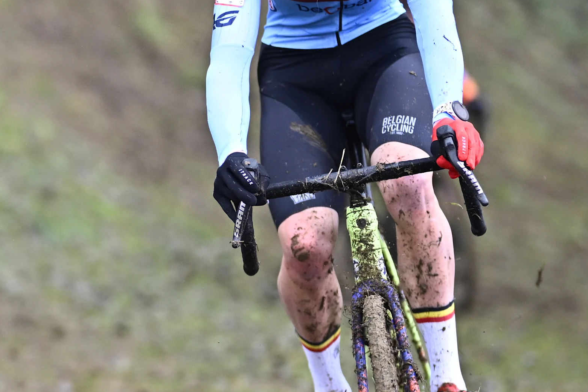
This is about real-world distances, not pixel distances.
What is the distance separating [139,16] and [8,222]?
9444mm

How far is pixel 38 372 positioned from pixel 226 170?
34.2ft

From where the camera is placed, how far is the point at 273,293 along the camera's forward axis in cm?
2564

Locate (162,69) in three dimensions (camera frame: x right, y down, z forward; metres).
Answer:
(-1.75, -1.69, 33.60)

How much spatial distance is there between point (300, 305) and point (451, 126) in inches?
57.6

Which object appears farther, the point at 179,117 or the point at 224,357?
the point at 179,117

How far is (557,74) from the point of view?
41.4 m

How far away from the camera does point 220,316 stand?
24.1 meters

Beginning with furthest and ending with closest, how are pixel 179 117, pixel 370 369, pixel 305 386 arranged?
1. pixel 179 117
2. pixel 305 386
3. pixel 370 369

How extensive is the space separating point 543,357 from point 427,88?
11.6 meters

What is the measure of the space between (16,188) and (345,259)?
1647 centimetres

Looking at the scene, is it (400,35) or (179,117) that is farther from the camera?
(179,117)

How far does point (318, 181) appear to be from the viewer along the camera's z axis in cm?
983

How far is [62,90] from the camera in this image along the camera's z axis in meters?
30.6

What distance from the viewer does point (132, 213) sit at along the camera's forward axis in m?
27.7

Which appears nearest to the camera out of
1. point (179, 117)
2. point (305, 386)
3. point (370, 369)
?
point (370, 369)

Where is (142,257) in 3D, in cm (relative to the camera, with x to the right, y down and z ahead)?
(-158, 64, 2626)

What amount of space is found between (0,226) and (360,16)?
48.0 feet

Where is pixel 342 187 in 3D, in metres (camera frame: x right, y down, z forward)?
(0.19, -0.03, 9.85)

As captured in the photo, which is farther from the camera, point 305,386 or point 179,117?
point 179,117

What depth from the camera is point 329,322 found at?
35.9 feet

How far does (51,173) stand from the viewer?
27.7 m

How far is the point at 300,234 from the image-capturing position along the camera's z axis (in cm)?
1026
